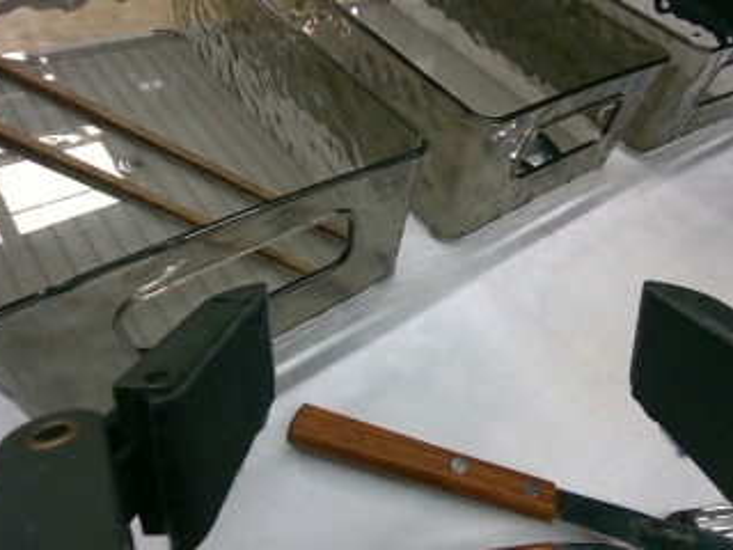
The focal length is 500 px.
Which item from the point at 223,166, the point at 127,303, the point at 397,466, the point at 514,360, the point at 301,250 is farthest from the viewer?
the point at 223,166

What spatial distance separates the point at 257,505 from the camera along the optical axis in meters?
0.172

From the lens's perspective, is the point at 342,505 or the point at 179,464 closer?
the point at 179,464

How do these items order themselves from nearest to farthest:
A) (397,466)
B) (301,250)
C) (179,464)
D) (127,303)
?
(179,464) → (127,303) → (397,466) → (301,250)

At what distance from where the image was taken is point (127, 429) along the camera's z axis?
0.218 feet

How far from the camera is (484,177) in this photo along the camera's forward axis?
0.741 feet

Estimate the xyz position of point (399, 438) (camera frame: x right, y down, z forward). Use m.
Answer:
(0.012, 0.059, 0.179)

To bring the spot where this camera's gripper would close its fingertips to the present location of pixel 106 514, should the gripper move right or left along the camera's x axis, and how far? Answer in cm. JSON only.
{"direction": "left", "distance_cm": 4.6}

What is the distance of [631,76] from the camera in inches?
9.63

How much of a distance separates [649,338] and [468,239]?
177 millimetres

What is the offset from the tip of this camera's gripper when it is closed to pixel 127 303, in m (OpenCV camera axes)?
(-0.088, 0.001, 0.035)

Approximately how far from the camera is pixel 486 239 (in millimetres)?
263

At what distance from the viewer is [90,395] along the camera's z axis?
0.540 feet

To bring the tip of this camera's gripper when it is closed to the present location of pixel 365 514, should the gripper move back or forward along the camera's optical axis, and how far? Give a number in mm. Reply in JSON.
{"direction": "forward", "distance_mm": 60}

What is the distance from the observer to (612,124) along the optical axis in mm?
274

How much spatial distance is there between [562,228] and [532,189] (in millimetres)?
30

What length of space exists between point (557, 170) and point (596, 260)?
2.16 inches

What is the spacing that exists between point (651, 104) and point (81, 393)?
1.122 ft

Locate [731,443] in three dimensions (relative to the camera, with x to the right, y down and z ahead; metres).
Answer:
(0.056, 0.026, 0.071)

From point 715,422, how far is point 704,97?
0.330 m

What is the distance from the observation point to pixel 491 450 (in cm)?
19.0

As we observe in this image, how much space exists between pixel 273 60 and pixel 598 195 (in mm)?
204

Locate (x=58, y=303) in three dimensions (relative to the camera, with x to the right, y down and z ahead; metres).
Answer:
(-0.077, 0.007, 0.133)

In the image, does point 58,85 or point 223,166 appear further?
point 58,85

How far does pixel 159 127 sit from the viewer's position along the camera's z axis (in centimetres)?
29.1

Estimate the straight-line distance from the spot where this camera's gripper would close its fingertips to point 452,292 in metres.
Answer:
0.128

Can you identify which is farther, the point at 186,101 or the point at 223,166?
the point at 186,101
